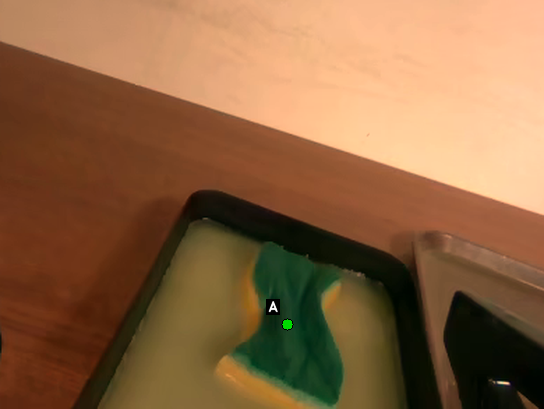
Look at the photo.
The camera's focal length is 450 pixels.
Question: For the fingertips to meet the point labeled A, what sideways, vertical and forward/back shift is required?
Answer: 0.040m to the right / 0.155m down / 0.147m forward

